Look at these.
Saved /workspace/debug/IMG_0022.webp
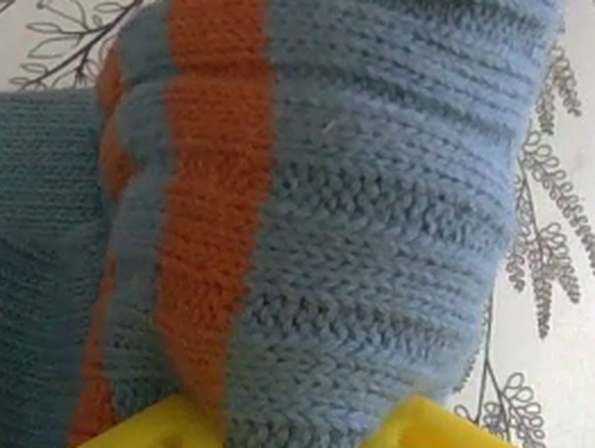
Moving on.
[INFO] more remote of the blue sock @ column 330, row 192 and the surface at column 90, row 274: The surface at column 90, row 274.
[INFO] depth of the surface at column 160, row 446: 84 millimeters.
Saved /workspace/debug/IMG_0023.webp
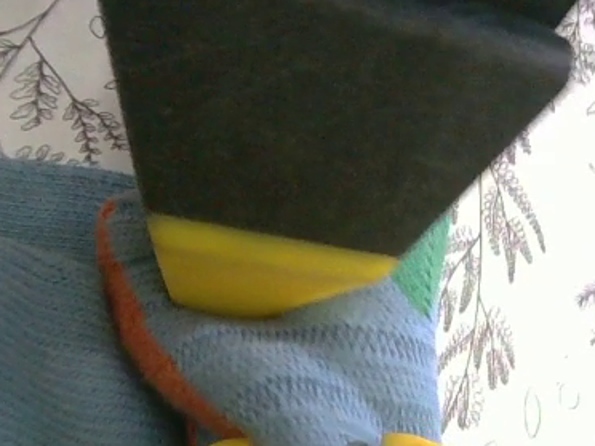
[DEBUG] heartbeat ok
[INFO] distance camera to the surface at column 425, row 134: 69 millimeters.
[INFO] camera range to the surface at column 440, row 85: 64 millimeters.
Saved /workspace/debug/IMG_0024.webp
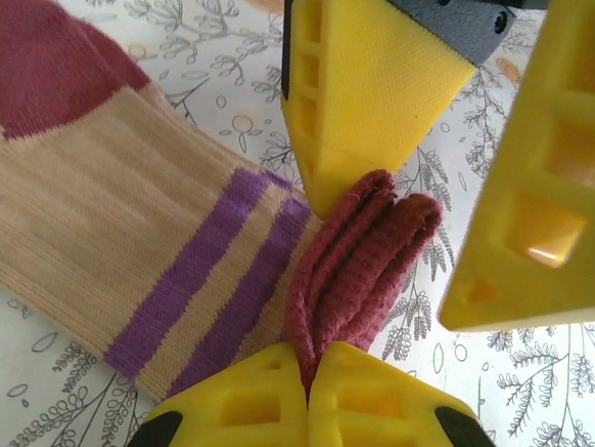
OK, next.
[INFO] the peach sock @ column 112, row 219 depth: 125 millimeters.
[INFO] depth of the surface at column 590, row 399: 167 millimeters.
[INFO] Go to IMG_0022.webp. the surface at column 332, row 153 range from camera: 77 millimeters.
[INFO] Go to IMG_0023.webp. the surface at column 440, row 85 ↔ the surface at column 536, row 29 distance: 11 millimeters.
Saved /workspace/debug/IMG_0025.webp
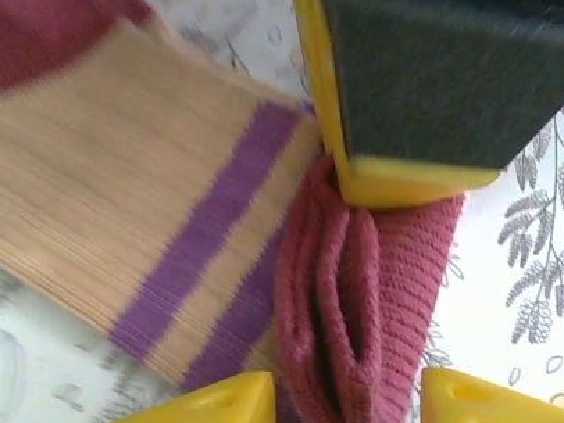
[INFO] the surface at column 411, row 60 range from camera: 95 millimeters.
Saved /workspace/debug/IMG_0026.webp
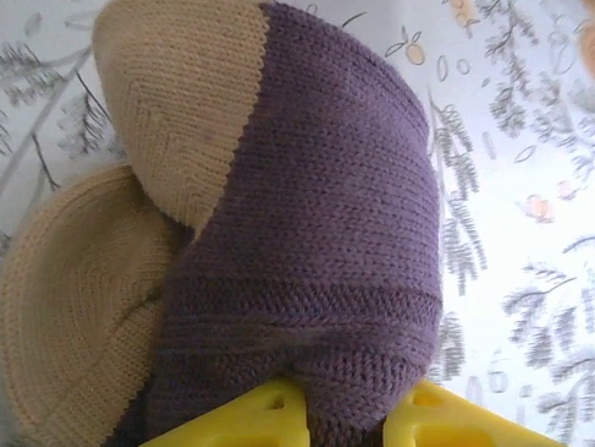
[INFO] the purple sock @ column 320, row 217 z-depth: 78 millimeters.
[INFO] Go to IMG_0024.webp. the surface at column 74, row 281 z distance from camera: 115 millimeters.
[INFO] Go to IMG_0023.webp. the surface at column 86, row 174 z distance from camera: 131 millimeters.
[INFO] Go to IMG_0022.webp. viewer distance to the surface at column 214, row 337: 79 millimeters.
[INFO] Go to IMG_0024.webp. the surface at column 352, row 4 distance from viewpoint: 89 millimeters.
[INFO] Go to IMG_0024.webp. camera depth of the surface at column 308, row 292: 94 millimeters.
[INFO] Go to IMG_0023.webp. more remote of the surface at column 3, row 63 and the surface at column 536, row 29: The surface at column 3, row 63.
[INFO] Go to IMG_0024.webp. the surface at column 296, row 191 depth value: 157 millimeters.
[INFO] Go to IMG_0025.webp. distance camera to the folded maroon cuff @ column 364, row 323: 107 millimeters.
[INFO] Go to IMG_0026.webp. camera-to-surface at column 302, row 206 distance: 79 millimeters.
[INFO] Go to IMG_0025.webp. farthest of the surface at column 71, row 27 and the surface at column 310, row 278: The surface at column 71, row 27.
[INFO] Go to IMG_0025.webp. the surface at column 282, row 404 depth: 124 millimeters.
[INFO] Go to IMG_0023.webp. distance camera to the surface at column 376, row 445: 87 millimeters.
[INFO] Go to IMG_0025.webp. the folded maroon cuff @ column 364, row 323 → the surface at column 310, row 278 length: 19 millimeters.
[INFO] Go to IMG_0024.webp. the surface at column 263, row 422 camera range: 72 millimeters.
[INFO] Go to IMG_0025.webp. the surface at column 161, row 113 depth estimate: 153 millimeters.
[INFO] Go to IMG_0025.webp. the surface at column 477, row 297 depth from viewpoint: 147 millimeters.
